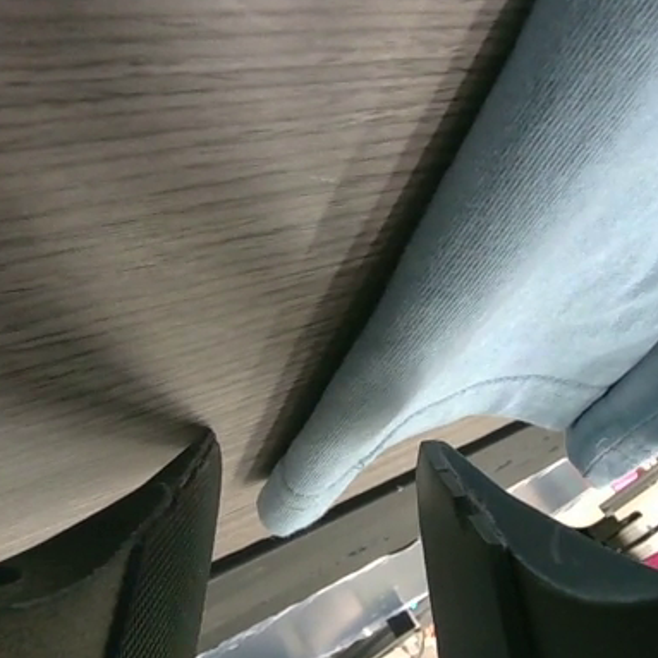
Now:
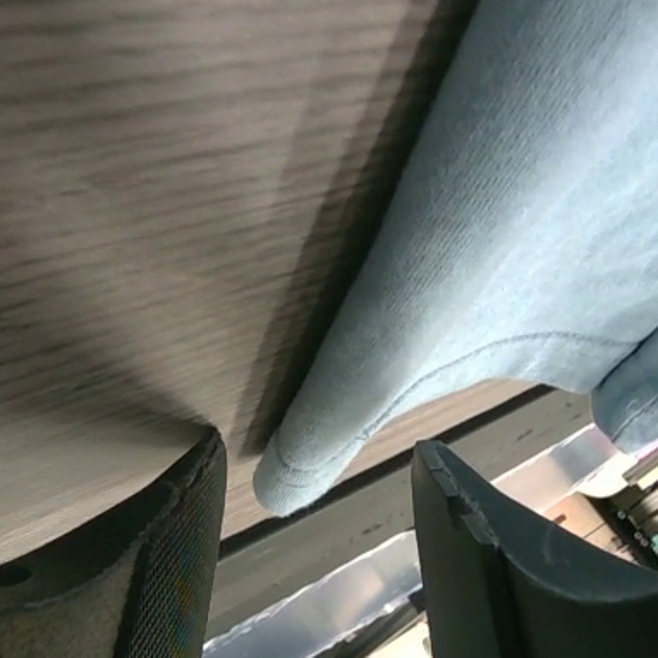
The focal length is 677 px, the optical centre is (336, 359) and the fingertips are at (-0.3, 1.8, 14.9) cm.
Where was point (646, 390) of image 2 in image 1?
[615, 430]
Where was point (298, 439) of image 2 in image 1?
[302, 466]
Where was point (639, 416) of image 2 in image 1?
[608, 454]
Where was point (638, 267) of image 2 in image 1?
[607, 321]
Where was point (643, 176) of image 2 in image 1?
[611, 247]
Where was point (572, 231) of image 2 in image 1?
[550, 290]
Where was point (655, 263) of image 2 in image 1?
[622, 318]
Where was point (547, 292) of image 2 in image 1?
[526, 341]
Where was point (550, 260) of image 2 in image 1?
[530, 314]
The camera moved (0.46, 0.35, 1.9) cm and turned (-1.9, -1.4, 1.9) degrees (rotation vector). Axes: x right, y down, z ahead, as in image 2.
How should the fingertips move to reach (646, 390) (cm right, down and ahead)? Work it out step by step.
In image 1: (615, 430)
Lens distortion: small, but the point shifts too little to triangulate reliably
Depth by eye: about 20.7 cm
Right of the camera = (x - centre x) * depth / focal length = (646 - 336) * 20.7 / 677 = 9.5 cm
Down from the camera = (y - centre y) * depth / focal length = (390 - 359) * 20.7 / 677 = 0.9 cm
Offset = (right, down, depth) - fingertips = (9.5, 0.9, 20.7) - (-0.3, 1.8, 14.9) = (9.8, -0.9, 5.8) cm
Would closing now pinch that exact spot? no
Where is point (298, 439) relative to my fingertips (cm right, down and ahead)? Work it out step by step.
In image 1: (302, 466)
Lens distortion: small
Without the rotation = (302, 466) rotated by (1.9, 1.4, -1.9) degrees = (322, 444)
Parallax in x = 322 - 298 = 24 px
Pixels from centre = 322 - 336 = -14 px
Depth = (focal length * move right - pixels from centre * move ahead) / parallax = (677 * 0.46 - (-14) * 1.9) / 24 = (311.42 - (-26.6)) / 24 = 338.02 / 24 = 14.1 cm
Right of the camera = (x - centre x) * depth / focal length = (298 - 336) * 14.1 / 677 = -0.8 cm
Down from the camera = (y - centre y) * depth / focal length = (439 - 359) * 14.1 / 677 = 1.7 cm
Offset = (right, down, depth) - fingertips = (-0.8, 1.7, 14.1) - (-0.3, 1.8, 14.9) = (-0.5, -0.1, -0.8) cm
Would closing now pinch that exact spot? yes
